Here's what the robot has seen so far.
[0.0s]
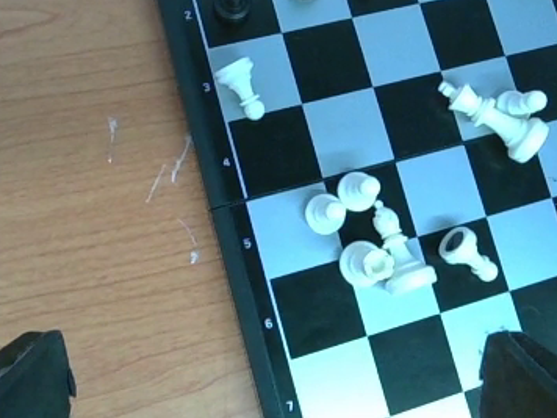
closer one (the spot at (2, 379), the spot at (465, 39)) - The spot at (2, 379)
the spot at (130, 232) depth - 25.3 cm
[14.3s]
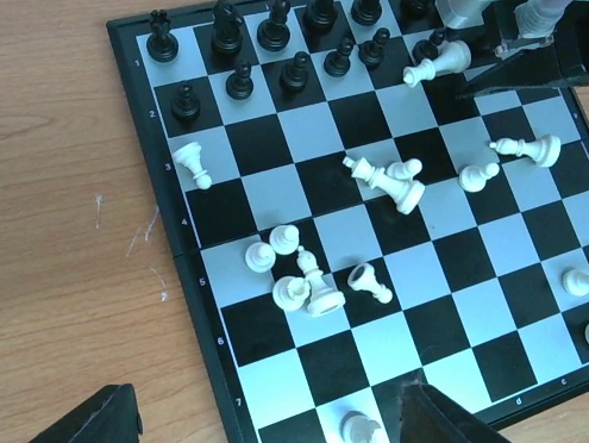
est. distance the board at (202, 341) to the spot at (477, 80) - 21.0 cm
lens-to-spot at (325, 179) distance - 26.7 cm
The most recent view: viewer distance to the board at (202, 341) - 23.2 cm
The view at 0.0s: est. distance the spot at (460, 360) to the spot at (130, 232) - 14.3 cm
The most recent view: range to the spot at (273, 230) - 24.9 cm
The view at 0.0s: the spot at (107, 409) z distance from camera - 24.6 cm
